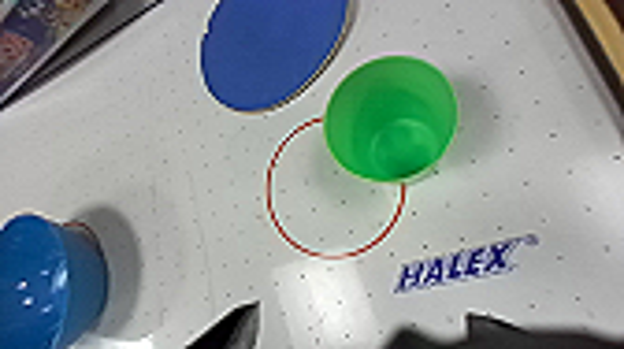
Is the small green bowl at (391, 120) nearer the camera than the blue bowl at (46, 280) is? Yes.
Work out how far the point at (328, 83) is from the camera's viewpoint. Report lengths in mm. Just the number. 274
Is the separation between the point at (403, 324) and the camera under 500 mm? Yes.
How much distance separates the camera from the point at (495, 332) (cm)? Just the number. 9.1
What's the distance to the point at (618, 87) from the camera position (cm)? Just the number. 19.4
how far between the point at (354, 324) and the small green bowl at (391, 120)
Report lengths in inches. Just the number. 5.8
